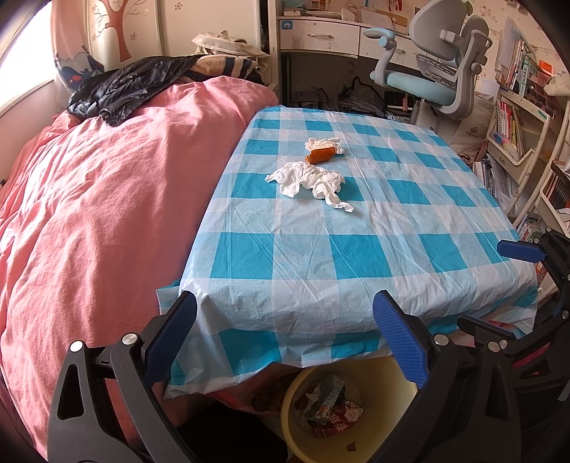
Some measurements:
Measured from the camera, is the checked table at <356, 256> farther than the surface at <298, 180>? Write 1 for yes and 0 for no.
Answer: 0
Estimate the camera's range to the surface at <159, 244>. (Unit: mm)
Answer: 206 millimetres
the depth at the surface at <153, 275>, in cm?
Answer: 18.8 centimetres
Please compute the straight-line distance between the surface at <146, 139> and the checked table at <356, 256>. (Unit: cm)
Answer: 37.1 centimetres
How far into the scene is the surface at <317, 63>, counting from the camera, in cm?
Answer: 124.5 centimetres
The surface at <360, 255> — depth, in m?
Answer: 0.202 metres
